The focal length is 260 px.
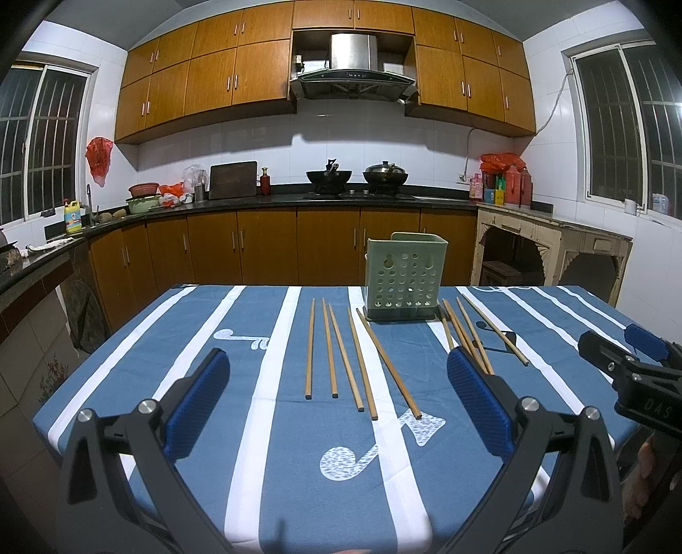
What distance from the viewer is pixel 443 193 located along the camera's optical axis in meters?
2.023

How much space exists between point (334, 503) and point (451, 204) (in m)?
1.675

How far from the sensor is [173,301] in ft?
1.589

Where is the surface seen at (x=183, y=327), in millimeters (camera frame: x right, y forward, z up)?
(-277, 396, -88)

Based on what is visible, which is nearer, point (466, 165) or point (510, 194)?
point (510, 194)

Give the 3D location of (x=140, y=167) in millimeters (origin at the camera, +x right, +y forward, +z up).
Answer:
(-1948, 1824, 1078)

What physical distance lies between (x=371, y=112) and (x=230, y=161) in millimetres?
1224

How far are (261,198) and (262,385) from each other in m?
1.685

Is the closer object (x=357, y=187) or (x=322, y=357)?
(x=322, y=357)

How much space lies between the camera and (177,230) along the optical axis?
1506mm

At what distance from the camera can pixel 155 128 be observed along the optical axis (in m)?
1.485

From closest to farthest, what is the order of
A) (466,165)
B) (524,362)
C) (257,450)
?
(257,450), (524,362), (466,165)

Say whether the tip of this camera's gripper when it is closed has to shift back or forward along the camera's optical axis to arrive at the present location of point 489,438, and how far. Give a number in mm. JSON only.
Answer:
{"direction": "back", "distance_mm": 61}

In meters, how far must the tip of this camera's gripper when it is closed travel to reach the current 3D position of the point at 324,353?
0.241

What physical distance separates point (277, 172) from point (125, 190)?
151.4cm

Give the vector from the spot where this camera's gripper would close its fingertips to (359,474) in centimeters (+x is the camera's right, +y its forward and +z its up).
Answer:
(1.7, 5.0, -13.7)

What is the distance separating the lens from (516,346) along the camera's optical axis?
1.147ft

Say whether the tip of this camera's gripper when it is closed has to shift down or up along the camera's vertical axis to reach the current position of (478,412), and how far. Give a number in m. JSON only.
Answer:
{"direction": "down", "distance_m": 0.018}

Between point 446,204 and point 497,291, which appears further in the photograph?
point 446,204

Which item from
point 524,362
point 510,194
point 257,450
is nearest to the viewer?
point 257,450

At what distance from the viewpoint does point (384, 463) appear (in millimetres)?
192

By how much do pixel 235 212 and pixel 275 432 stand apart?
150.3 cm

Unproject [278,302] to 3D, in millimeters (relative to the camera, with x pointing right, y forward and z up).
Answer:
(-122, 510, -49)

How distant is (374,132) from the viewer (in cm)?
186.2

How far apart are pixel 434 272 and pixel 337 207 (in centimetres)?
117.8

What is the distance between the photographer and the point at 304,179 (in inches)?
77.64

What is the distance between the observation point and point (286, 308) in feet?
1.603
